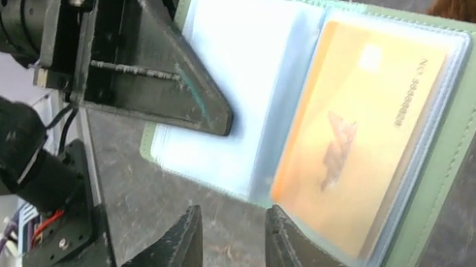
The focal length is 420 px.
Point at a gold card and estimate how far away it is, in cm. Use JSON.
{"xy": [375, 68], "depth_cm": 15.9}
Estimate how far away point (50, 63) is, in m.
0.211
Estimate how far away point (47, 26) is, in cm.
21.2
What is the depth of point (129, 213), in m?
0.459
